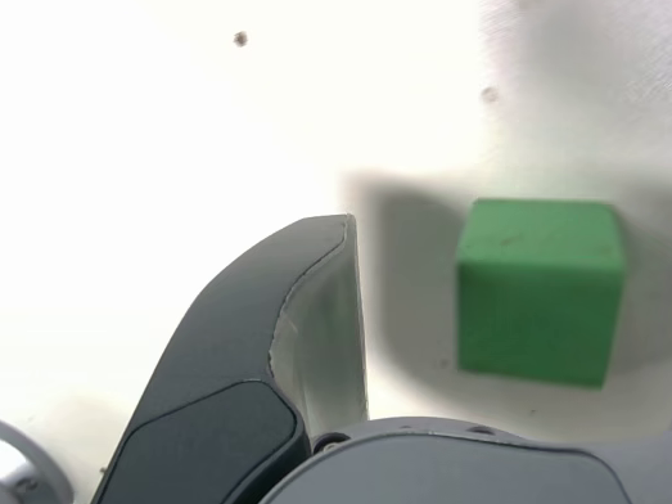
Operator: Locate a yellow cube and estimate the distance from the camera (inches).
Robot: I can't tell, because I don't see any yellow cube.
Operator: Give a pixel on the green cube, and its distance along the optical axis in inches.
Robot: <540, 289>, 4.9 inches
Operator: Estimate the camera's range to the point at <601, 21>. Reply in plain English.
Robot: Estimated at 5.0 inches.
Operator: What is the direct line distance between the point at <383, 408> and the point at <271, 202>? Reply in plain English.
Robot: I get 4.0 inches.
